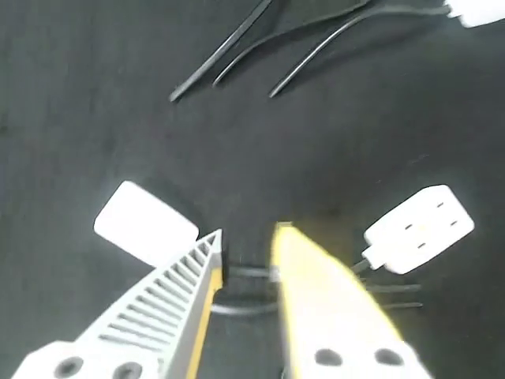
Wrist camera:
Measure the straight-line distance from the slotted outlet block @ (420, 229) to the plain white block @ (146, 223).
It comes to 14.6 centimetres.

